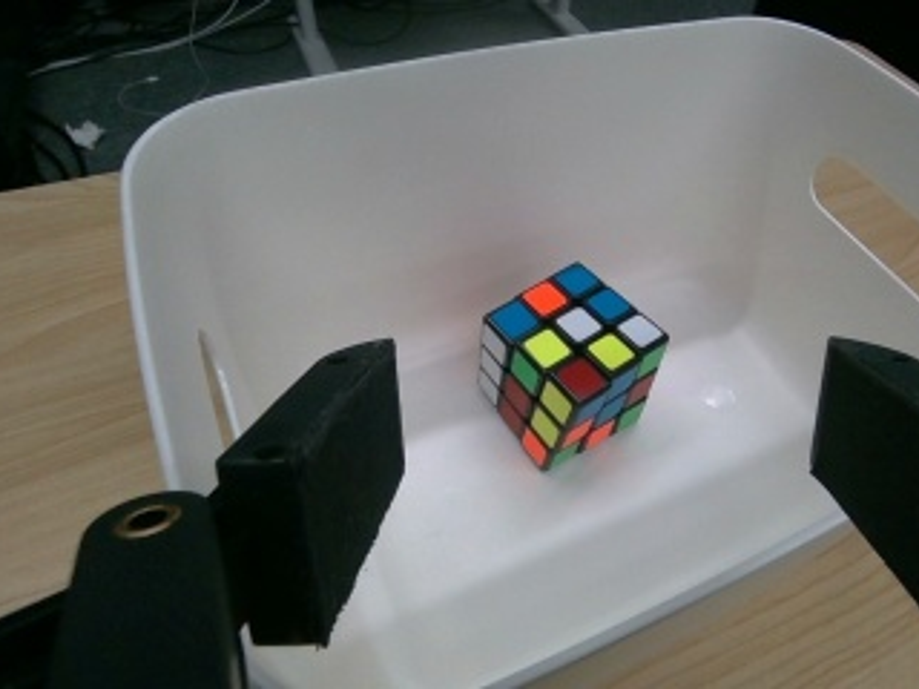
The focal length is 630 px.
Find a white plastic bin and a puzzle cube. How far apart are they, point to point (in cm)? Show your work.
White plastic bin: at (357, 202), depth ~ 23.3 cm
Puzzle cube: at (572, 345), depth ~ 25.0 cm
Gap in the image plane ~ 9.8 cm
Depth gap = 25.0 - 23.3 = 1.7 cm
Distance = sqrt(gap in the image plane**2 + depth gap**2) = sqrt(9.8**2 + 1.7**2) = 9.9 cm
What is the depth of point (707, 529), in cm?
27.1
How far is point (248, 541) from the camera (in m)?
0.069
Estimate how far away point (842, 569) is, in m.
0.270
